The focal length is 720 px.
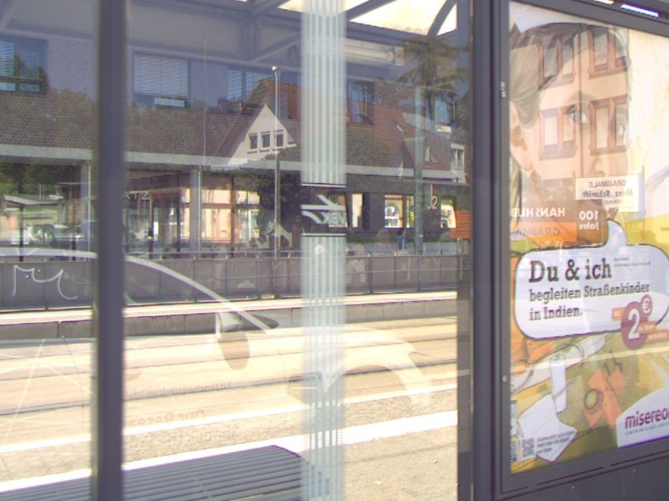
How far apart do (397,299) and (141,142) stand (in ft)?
41.0

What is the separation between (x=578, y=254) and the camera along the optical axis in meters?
2.98

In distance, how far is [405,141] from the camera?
29295 mm

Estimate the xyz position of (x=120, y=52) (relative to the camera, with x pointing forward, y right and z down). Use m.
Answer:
(1.94, -0.60, -0.53)

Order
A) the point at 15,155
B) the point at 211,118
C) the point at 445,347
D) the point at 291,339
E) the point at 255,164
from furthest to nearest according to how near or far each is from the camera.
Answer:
the point at 255,164 > the point at 211,118 > the point at 15,155 > the point at 291,339 > the point at 445,347

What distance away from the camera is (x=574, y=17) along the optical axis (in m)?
2.96

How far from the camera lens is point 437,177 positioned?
30.3 m

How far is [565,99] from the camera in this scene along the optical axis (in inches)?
116

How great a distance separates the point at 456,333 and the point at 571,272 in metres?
8.06

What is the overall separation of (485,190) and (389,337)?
7912 mm

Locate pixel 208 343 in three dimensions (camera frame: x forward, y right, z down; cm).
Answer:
(991, -176, 125)

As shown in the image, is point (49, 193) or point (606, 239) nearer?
point (606, 239)

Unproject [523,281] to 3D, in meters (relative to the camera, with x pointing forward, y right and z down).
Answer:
(2.78, 0.70, 0.11)

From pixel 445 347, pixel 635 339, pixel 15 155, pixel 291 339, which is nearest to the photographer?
pixel 635 339

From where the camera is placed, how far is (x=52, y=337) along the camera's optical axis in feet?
32.9

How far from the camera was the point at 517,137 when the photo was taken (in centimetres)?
277

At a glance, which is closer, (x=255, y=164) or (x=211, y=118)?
(x=211, y=118)

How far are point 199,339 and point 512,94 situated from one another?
8052 millimetres

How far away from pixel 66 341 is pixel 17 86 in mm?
14041

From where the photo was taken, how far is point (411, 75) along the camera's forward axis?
4.86 metres

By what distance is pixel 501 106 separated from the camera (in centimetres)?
273

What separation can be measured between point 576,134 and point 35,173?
75.3 ft

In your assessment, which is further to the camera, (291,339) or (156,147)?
(156,147)
